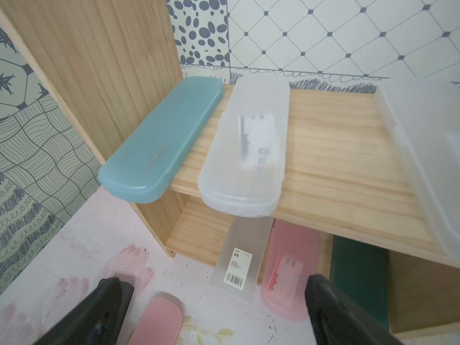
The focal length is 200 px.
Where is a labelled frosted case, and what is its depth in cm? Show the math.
Location: (240, 254)
Edges: (221, 249), (262, 261)
Apparent size = √((262 - 221)² + (261 - 249)²) = 43 px
True size ≈ 7.0 cm
Distance from the camera = focal length × true size / apparent size = 200 × 7.0 / 43 = 32.6 cm
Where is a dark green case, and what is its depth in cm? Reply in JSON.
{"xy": [357, 275], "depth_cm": 30.0}
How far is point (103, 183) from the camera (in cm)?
20.2
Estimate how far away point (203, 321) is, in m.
0.36
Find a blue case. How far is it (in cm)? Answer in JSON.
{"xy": [161, 138], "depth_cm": 22.6}
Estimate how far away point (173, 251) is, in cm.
39.1
